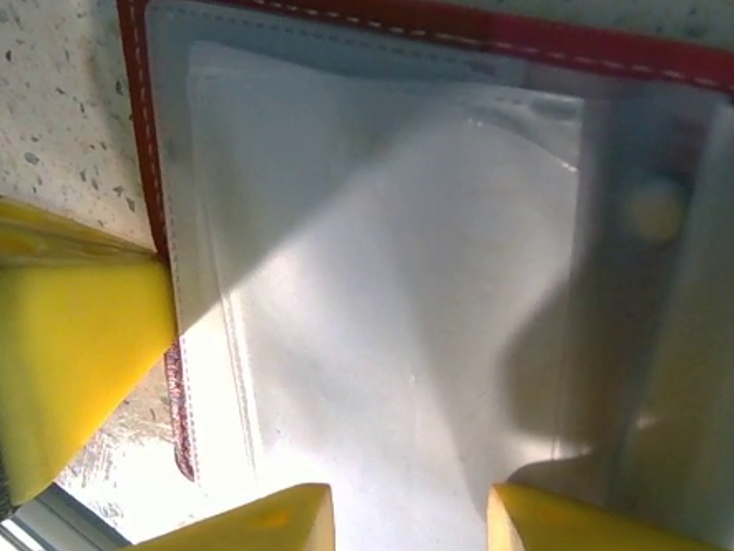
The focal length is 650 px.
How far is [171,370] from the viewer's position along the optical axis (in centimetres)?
13.3

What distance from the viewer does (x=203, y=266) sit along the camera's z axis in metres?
0.109

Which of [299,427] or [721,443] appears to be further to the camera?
[299,427]

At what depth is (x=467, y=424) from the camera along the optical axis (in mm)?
91

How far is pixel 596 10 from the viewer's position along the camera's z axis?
6.5cm

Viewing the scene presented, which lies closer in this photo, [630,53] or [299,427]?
[630,53]

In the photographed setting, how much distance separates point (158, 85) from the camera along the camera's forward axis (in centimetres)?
9.8

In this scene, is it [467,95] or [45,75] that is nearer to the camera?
[467,95]

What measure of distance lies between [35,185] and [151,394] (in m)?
0.050

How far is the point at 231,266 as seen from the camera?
0.105 metres

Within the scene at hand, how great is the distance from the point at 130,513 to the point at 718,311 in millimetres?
162

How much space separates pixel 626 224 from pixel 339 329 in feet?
0.145

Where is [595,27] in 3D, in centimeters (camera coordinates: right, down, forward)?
(2.3, -2.5, 6.5)

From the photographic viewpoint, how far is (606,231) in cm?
7.1

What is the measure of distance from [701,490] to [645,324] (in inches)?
0.87

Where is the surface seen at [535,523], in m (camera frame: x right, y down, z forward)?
(0.020, 0.029, 0.075)

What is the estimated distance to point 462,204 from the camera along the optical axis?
78 mm
